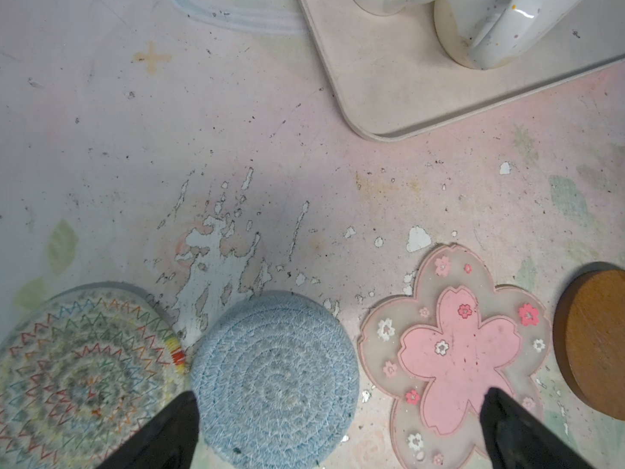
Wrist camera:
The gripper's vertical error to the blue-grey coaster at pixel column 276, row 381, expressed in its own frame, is 0.08m down.
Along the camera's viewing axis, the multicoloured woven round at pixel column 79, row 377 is 0.17m out.
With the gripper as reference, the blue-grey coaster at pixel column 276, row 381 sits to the left.
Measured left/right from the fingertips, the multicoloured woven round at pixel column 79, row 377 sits 0.15m left.
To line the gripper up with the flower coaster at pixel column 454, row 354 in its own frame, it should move 0.09m right and 0.09m down.
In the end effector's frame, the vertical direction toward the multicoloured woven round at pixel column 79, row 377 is down.
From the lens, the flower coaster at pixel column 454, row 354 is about 0.22m away.
